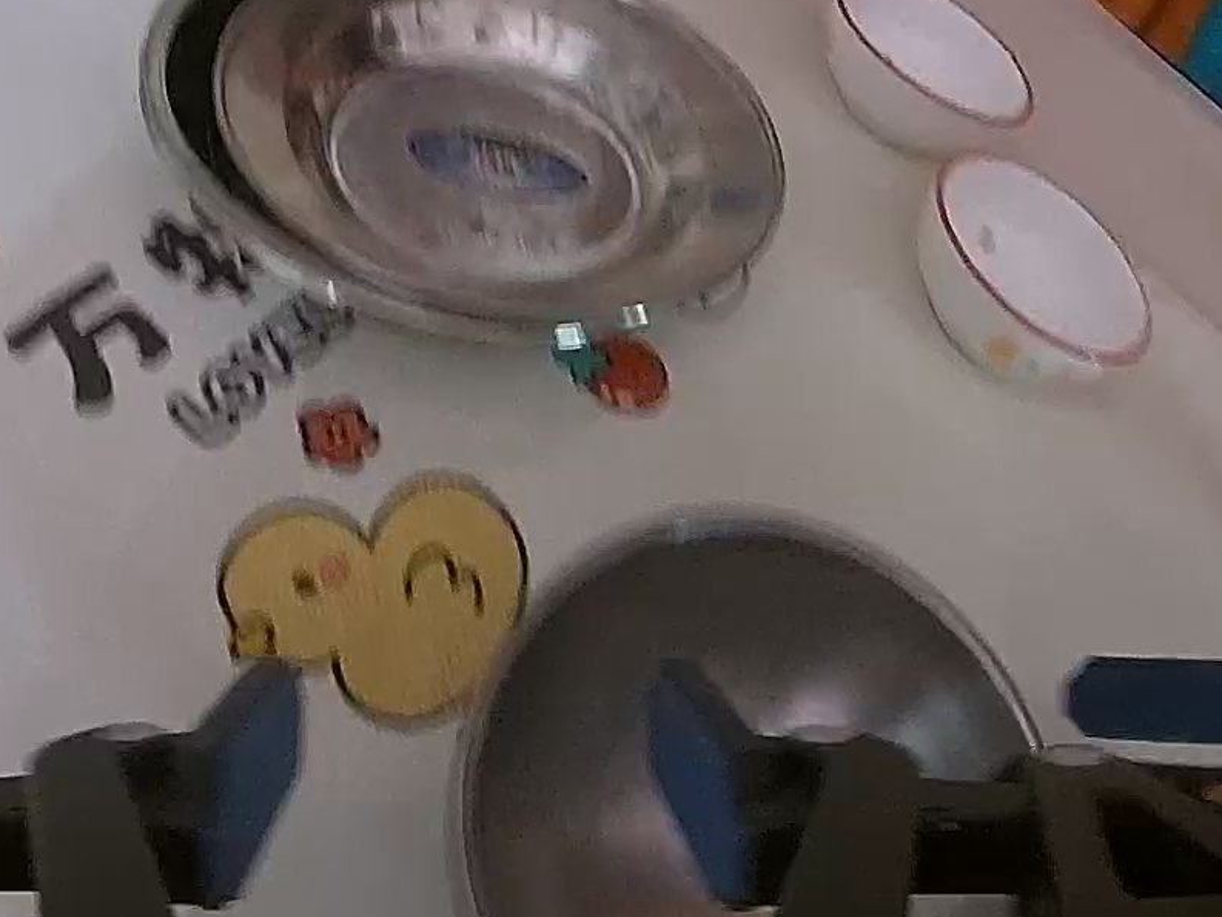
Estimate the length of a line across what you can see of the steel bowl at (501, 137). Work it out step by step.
Real size: about 15.4 cm
Opposite edges: (215, 86), (782, 195)
Size in pixels = sqrt((782 - 215)^2 + (195 - 86)^2) = 577 px
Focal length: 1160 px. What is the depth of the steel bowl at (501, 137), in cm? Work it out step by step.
Distance from the camera = focal length * real size / size in pixels = 1160 * 15.4 / 577 = 31.0 cm
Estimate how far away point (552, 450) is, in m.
0.281
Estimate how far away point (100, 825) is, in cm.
8.0
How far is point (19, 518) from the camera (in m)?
0.230
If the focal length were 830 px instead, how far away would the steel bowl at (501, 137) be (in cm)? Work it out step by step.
Distance from the camera = focal length * real size / size in pixels = 830 * 15.4 / 577 = 22.2 cm
